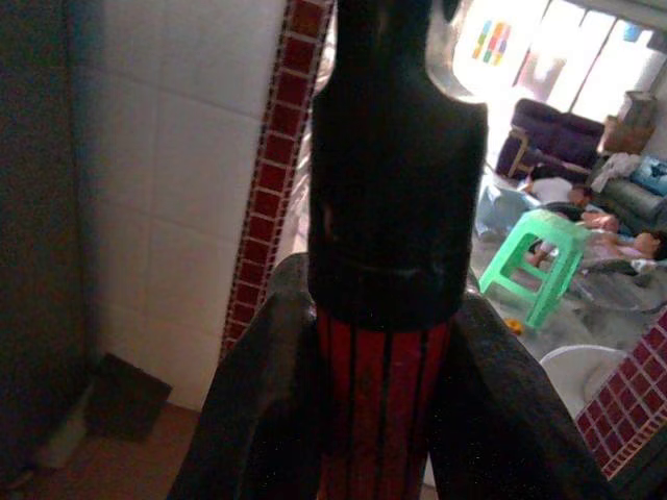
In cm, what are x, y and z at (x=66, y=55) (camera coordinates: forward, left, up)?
(58.7, 37.2, 26.4)

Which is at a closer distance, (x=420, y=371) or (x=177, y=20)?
(x=420, y=371)

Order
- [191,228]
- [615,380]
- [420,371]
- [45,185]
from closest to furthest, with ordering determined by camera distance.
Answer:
[420,371] → [45,185] → [191,228] → [615,380]

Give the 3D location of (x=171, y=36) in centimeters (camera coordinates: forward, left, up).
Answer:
(62.9, 24.3, 31.1)

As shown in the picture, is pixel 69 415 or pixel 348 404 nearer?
pixel 348 404

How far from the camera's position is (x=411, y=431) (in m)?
0.068

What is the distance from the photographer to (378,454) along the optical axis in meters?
0.070

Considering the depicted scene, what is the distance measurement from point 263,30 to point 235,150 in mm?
183

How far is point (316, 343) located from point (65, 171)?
709mm

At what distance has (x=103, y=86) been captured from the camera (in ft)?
2.232

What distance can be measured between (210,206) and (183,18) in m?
0.290

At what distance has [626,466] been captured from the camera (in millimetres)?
918

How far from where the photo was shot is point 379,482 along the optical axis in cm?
7.3

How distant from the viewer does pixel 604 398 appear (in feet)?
3.310

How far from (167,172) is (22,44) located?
264 mm

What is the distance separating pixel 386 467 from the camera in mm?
71

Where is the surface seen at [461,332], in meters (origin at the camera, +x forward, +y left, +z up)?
(0.067, -0.020, -0.013)

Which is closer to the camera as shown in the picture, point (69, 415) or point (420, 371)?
point (420, 371)

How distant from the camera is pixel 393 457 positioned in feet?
0.231

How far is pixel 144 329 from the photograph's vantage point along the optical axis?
0.898m

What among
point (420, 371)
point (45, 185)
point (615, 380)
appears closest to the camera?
point (420, 371)

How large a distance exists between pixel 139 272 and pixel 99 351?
25.3 centimetres

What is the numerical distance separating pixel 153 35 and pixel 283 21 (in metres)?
0.205
